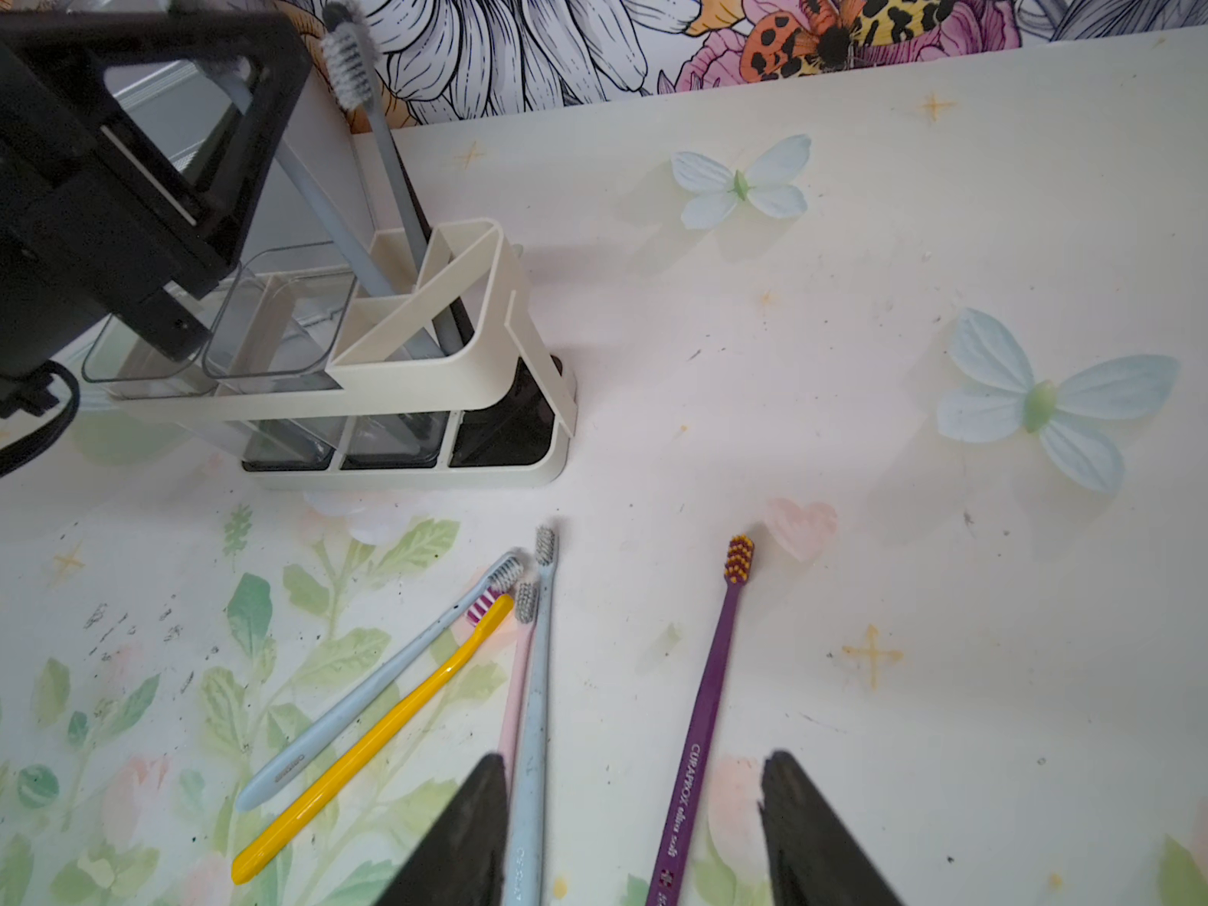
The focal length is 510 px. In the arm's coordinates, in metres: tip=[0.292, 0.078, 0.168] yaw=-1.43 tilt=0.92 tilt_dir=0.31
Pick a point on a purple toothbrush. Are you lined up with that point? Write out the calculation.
Purple toothbrush: pixel (708, 701)
Going straight down, the gripper lands at: (709, 754)
Offset right in the image ≈ 0.001 m
Offset up in the image ≈ 0.021 m
Image right, in the arm's axes = (cos(yaw), sin(yaw)) = (cos(-1.43), sin(-1.43)) = (0.140, -0.990)
Image up, in the arm's axes = (-sin(yaw), cos(yaw)) = (0.990, 0.140)
Move = offset right × image right + offset up × image up = 0.001 × (0.140, -0.990) + 0.021 × (0.990, 0.140) = (0.021, 0.002) m
Goal = tip + move = (0.292, 0.078) + (0.021, 0.002) = (0.313, 0.080) m
Distance to move = √(0.021² + 0.002²) = 0.021 m
Lined up (within 0.02 m)? 0.021 ≥ 0.02, so no
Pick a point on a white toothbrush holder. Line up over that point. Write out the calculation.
White toothbrush holder: pixel (420, 381)
Going straight down, the gripper lands at: (709, 754)
Offset right in the image ≈ -0.112 m
Offset up in the image ≈ 0.140 m
Image right, in the arm's axes = (cos(yaw), sin(yaw)) = (cos(-1.43), sin(-1.43)) = (0.140, -0.990)
Image up, in the arm's axes = (-sin(yaw), cos(yaw)) = (0.990, 0.140)
Move = offset right × image right + offset up × image up = -0.112 × (0.140, -0.990) + 0.140 × (0.990, 0.140) = (0.123, 0.130) m
Goal = tip + move = (0.292, 0.078) + (0.123, 0.130) = (0.415, 0.208) m
Distance to move = √(0.123² + 0.130²) = 0.179 m
Lined up to begin with (within 0.02 m)? 0.179 ≥ 0.02, so no
